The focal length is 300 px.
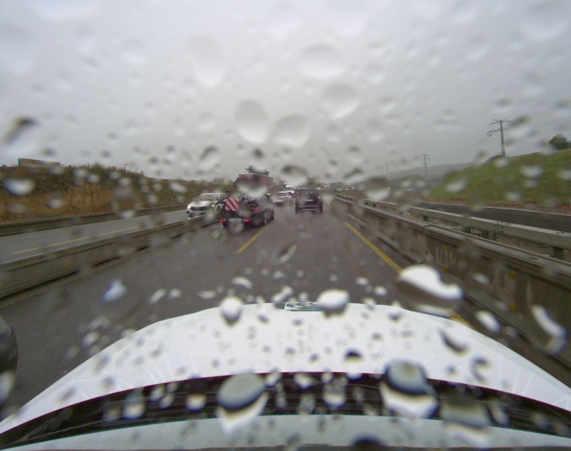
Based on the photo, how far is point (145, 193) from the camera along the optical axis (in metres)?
34.2

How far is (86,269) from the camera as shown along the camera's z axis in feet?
20.7

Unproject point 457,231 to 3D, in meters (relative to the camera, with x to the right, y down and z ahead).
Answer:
(2.84, 0.09, 4.98)

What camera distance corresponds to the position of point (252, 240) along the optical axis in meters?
9.27

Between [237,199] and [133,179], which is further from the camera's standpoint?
[133,179]

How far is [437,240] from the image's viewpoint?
4923 mm

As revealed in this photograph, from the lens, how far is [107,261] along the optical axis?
7.26 meters

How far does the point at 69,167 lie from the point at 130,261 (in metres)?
26.3

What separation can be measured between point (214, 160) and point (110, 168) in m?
26.0

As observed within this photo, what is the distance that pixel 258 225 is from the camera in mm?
11296

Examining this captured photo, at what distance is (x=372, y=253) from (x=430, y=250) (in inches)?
90.9

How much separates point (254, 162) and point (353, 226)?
178 inches

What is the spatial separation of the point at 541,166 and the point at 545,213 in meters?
32.9

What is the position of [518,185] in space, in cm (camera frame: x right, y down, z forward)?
(5791, -968, 7277)

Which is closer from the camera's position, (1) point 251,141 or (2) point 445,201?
(2) point 445,201

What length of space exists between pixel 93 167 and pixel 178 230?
24624mm

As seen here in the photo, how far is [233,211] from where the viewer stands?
36.9 feet

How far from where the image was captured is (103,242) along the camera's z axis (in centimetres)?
701

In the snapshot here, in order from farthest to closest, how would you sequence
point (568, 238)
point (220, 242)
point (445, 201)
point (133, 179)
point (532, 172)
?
point (532, 172) → point (133, 179) → point (220, 242) → point (445, 201) → point (568, 238)

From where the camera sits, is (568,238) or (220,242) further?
(220,242)

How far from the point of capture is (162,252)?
906 cm

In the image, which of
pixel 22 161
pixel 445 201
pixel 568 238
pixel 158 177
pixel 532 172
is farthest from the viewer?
pixel 532 172

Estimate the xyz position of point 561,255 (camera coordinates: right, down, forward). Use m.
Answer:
(3.29, 0.35, 3.58)
